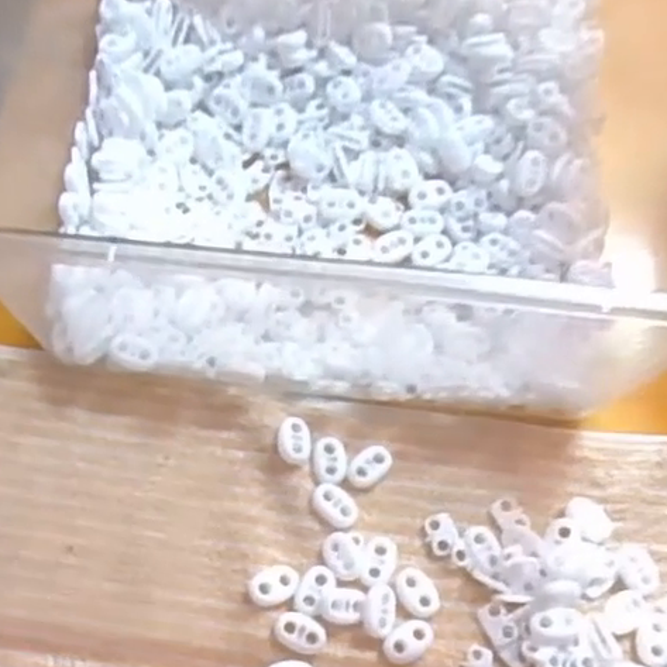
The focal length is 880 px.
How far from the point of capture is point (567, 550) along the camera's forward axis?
0.378m

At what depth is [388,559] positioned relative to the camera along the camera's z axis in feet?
1.235

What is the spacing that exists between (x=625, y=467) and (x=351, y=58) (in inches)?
9.87

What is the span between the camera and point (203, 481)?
38.9 cm

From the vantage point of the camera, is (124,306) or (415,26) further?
(415,26)

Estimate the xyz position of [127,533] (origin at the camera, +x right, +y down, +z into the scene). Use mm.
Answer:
(-91, 88, 375)

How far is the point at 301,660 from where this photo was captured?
0.353 m

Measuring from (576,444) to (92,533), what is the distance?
22.5 centimetres

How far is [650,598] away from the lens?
38.3 centimetres

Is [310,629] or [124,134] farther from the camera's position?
[124,134]

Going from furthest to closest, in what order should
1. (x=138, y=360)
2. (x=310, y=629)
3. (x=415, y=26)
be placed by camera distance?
(x=415, y=26) > (x=138, y=360) > (x=310, y=629)

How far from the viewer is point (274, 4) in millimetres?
492

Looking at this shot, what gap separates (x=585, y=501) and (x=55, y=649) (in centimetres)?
24.3

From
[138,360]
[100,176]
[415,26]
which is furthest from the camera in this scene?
[415,26]

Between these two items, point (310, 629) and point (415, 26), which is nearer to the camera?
point (310, 629)

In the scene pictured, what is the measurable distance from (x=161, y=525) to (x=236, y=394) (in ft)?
0.232

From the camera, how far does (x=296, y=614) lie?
0.359 meters

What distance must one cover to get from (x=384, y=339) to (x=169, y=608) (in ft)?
0.523

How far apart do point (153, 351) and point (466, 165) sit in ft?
0.616

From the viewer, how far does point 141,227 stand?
0.429 m

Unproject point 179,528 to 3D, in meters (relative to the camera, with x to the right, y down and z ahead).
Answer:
(-0.068, 0.086, 0.378)

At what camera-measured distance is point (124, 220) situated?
43.0 centimetres

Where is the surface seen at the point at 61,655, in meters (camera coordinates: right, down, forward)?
(-0.115, 0.135, 0.348)
